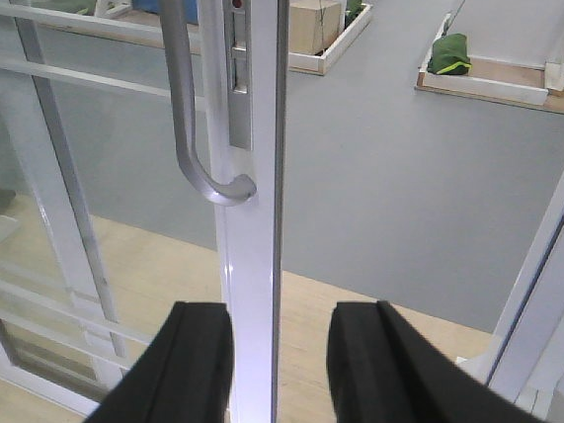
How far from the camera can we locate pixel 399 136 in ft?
7.140

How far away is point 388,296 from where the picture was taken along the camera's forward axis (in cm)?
141.6

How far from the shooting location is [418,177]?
1914mm

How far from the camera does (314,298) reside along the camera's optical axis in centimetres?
139.0

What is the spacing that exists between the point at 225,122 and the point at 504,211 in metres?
1.520

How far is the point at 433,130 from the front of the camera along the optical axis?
7.302 ft

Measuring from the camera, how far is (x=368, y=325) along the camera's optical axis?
0.333ft

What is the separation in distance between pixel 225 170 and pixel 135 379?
0.457m

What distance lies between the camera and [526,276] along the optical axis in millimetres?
523

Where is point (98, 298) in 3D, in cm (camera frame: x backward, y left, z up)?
(-85.7, 32.0, -15.3)

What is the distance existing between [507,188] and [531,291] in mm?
1521

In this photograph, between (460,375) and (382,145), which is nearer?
(460,375)

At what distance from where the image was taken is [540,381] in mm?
540

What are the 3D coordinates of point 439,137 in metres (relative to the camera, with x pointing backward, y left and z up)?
(-2.177, -0.698, 0.327)

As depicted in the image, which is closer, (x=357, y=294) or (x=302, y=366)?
(x=302, y=366)

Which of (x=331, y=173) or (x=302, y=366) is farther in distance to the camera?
(x=331, y=173)

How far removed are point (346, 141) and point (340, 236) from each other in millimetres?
644

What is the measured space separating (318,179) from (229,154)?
1383 millimetres

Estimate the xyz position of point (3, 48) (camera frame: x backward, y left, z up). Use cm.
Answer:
(-58.6, 33.2, 19.4)

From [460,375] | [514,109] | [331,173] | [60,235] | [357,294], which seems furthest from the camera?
[514,109]

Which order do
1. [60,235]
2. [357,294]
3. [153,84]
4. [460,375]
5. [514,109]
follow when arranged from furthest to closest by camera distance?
1. [514,109]
2. [357,294]
3. [60,235]
4. [153,84]
5. [460,375]

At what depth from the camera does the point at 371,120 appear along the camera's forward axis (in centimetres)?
229.9

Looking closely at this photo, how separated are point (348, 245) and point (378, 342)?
4.928 feet
